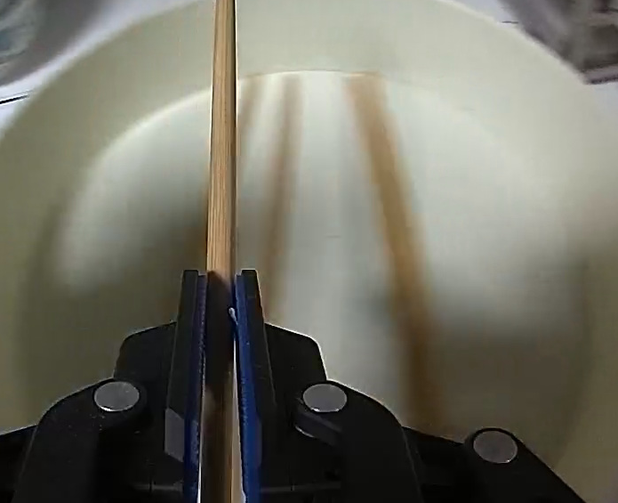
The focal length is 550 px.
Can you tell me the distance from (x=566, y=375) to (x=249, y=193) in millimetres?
166

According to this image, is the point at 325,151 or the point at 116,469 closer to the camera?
the point at 116,469

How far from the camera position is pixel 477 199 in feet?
0.814

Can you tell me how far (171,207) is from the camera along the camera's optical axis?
10.06 inches

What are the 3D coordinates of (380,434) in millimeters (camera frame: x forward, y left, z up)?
(77, -11, -27)

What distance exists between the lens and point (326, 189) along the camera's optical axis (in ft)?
0.837

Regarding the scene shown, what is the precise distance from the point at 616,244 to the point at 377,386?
0.114m

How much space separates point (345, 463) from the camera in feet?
0.233

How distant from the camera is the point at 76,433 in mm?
69

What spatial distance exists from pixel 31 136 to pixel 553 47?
0.303 m

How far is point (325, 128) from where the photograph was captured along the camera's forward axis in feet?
0.889

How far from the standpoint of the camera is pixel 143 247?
0.809ft

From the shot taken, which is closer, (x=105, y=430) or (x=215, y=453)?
(x=105, y=430)

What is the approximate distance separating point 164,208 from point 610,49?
0.922 feet

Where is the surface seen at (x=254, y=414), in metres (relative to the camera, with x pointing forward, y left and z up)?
(0.082, 0.008, -0.025)

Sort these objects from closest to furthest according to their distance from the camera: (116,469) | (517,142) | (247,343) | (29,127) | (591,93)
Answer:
(116,469) → (247,343) → (591,93) → (29,127) → (517,142)

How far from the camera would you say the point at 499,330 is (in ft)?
0.720

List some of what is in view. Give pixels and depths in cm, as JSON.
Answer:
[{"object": "plate", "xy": [569, 199], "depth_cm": 23.6}]
